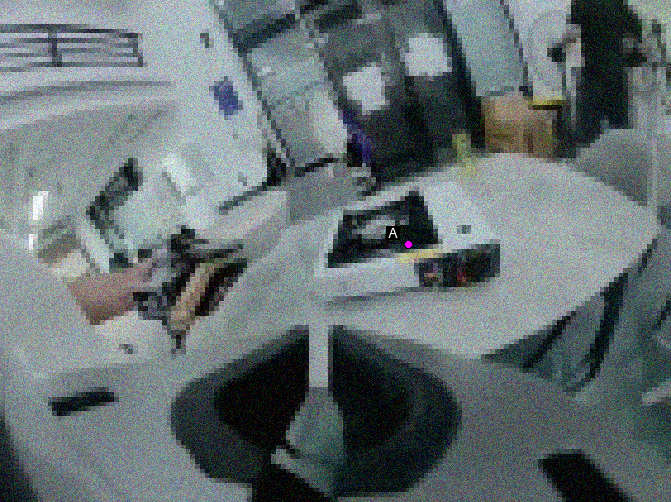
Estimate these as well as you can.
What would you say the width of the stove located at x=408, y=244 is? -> 30.5 centimetres
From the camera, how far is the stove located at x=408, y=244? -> 36.7 centimetres
